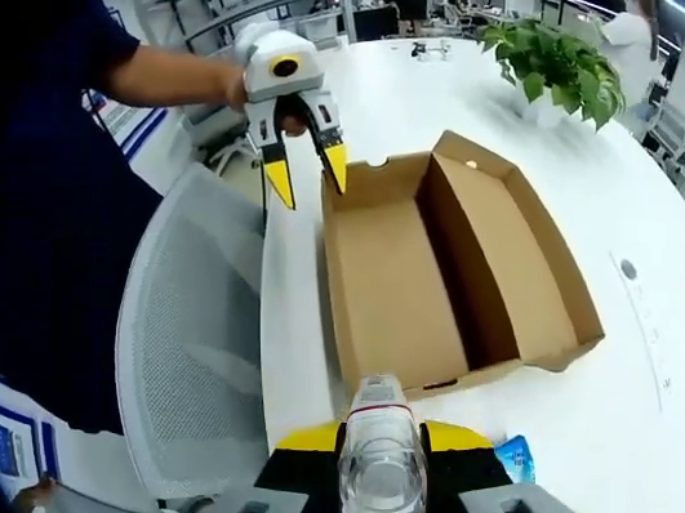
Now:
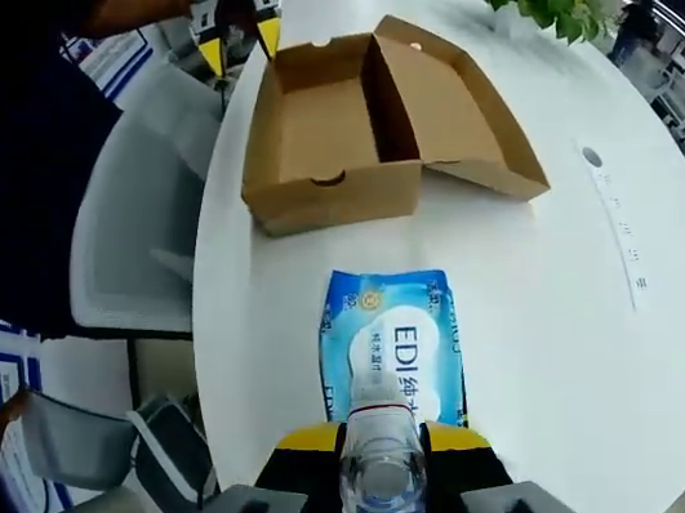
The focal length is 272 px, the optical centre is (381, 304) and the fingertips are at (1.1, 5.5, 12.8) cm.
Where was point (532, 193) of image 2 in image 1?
[590, 348]
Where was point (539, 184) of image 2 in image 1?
[598, 339]
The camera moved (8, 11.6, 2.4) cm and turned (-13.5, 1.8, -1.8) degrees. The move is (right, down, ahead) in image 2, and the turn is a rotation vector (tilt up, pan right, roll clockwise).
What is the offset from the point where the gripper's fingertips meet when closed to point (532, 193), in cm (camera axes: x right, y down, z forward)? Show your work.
Match in image 1: (590, 348)
Lens distortion: too large to triangulate
Depth ~ 24.7 cm
Right of the camera ~ 16.5 cm
Down from the camera ~ -12.1 cm
Offset = (right, down, depth) - fingertips = (16.5, -12.1, 24.7) - (1.1, 5.5, 12.8) = (15.4, -17.6, 11.9) cm
Would the fingertips close on that exact spot? no
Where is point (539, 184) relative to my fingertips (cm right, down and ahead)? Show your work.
Match in image 1: (598, 339)
Lens distortion: too large to triangulate
Depth ~ 22.6 cm
Right of the camera ~ 16.3 cm
Down from the camera ~ -12.4 cm
Offset = (right, down, depth) - fingertips = (16.3, -12.4, 22.6) - (1.1, 5.5, 12.8) = (15.2, -17.9, 9.8) cm
Would the fingertips close on that exact spot? no
